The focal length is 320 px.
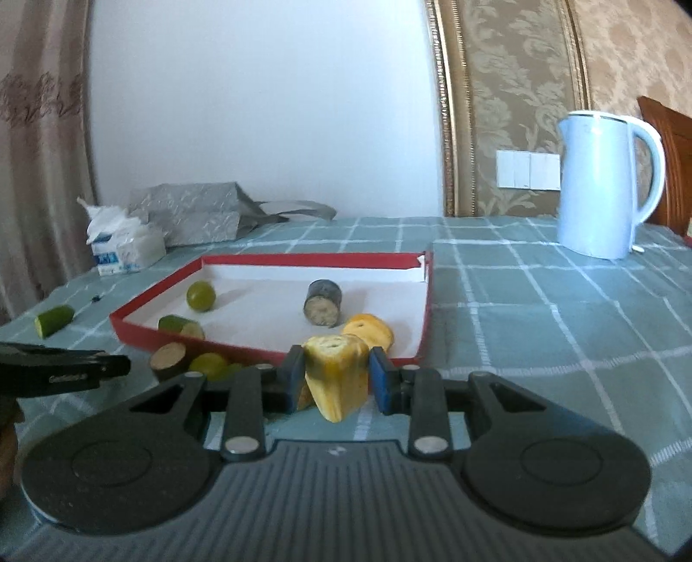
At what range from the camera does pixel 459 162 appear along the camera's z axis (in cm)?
66.8

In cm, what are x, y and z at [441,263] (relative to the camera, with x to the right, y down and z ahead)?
(14.3, -1.5, 42.7)

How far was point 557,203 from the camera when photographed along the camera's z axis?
2.147ft

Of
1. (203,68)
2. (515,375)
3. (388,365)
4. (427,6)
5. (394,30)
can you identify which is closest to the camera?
(388,365)

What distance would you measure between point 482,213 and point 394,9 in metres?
0.591

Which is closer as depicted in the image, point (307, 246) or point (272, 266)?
point (272, 266)

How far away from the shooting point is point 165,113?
0.852m

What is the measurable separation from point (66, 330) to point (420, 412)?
0.482 m

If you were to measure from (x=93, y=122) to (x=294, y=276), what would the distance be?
121.0 centimetres

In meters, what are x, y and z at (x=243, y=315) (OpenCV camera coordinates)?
(-0.101, 0.045, 0.340)

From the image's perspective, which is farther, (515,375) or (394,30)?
(394,30)

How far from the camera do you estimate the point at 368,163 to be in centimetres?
80.7

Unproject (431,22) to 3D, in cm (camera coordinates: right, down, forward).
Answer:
(21.8, -57.8, 54.9)

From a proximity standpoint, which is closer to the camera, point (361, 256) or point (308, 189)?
point (361, 256)

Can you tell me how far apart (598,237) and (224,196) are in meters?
0.674

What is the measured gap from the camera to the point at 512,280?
358mm

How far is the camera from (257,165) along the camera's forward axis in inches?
34.12

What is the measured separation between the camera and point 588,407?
161 mm

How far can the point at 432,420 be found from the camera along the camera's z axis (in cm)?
6.5

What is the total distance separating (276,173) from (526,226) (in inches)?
25.75

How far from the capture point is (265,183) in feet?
2.894

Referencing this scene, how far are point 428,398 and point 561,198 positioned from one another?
54.8 centimetres

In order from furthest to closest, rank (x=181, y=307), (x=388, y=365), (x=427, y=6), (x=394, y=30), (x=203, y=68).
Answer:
(x=203, y=68)
(x=394, y=30)
(x=427, y=6)
(x=181, y=307)
(x=388, y=365)
